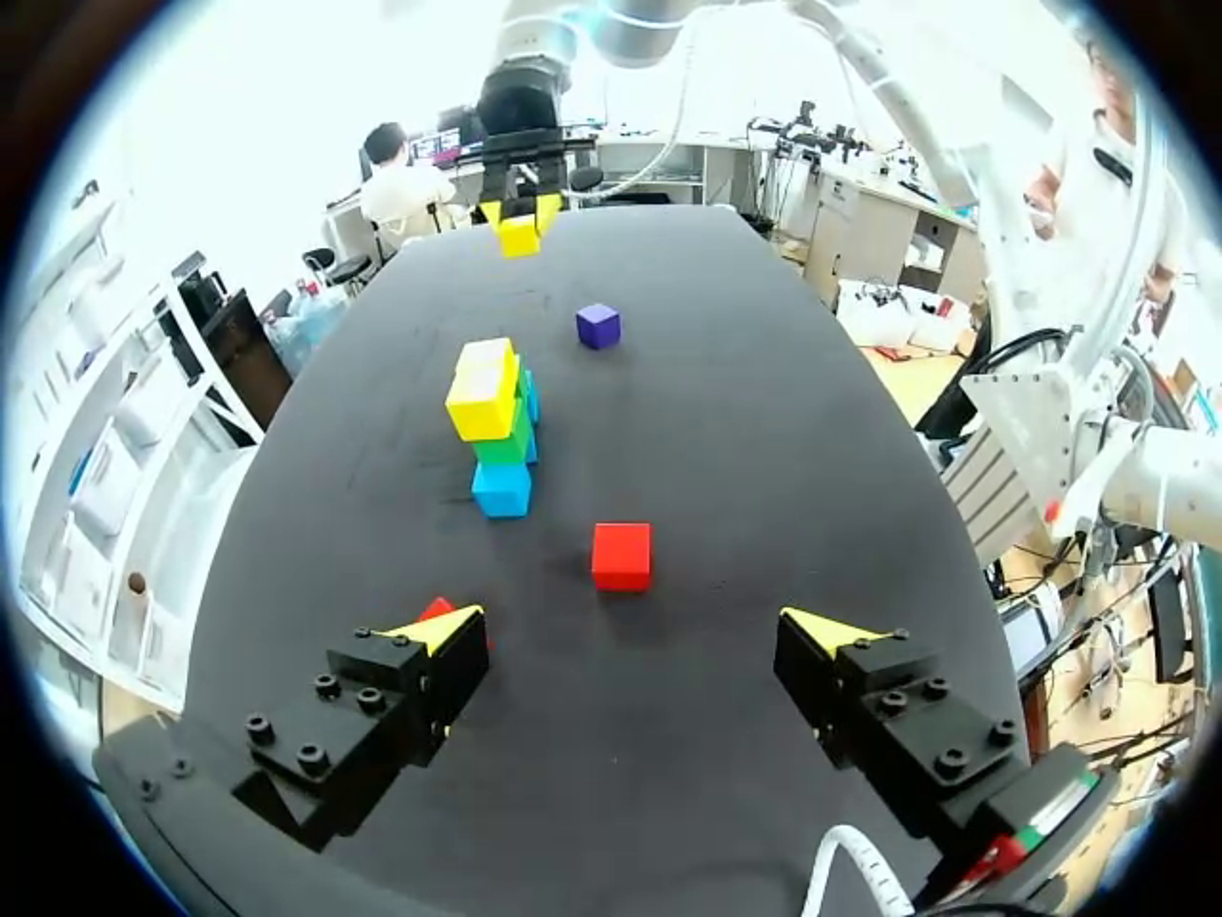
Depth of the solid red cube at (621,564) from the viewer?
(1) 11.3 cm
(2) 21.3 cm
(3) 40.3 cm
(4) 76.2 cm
(2)
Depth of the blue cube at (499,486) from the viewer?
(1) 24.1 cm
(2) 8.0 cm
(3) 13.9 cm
(1)
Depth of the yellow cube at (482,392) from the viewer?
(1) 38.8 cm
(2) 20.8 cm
(2)
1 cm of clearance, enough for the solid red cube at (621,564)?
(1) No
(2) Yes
(1)
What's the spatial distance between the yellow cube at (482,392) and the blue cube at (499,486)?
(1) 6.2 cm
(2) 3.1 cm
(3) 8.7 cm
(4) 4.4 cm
(1)
